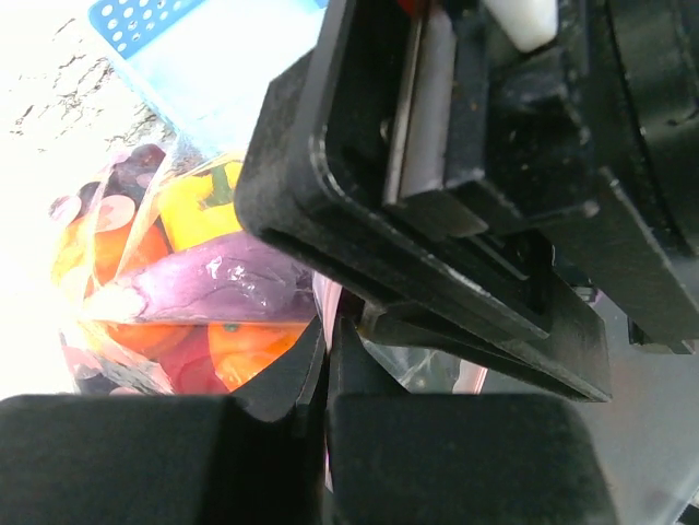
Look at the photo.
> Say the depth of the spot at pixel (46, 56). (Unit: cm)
34.1
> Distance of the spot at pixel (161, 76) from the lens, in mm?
369
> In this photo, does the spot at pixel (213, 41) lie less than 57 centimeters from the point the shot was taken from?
yes
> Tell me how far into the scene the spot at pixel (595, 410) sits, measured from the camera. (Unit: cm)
54.3
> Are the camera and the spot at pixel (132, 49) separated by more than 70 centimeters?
no
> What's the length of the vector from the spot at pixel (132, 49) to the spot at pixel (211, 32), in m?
0.070
